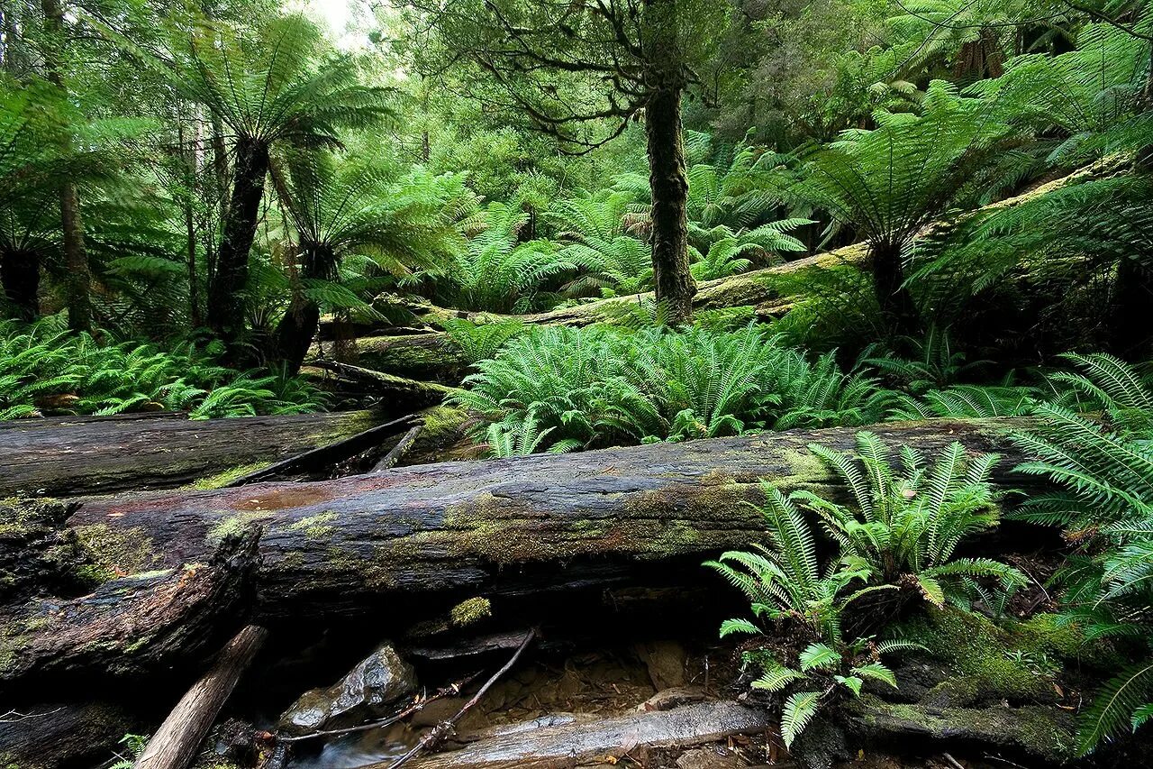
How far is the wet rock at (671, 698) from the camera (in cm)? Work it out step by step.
Edges: (635, 707), (703, 690)
Physical size ≈ 23.2 cm
Size in pixels = √((703 - 635)² + (707 - 690)²) = 70 px
Focal length ≈ 490 px
Depth = focal length · physical size / size in pixels = 490 · 23.2 / 70 = 162.4 cm
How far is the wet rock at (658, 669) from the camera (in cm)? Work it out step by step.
Edges: (636, 653), (685, 653)
Physical size ≈ 17.9 cm
Size in pixels = 685 - 636 = 49 px
Depth = focal length · physical size / size in pixels = 490 · 17.9 / 49 = 179.0 cm
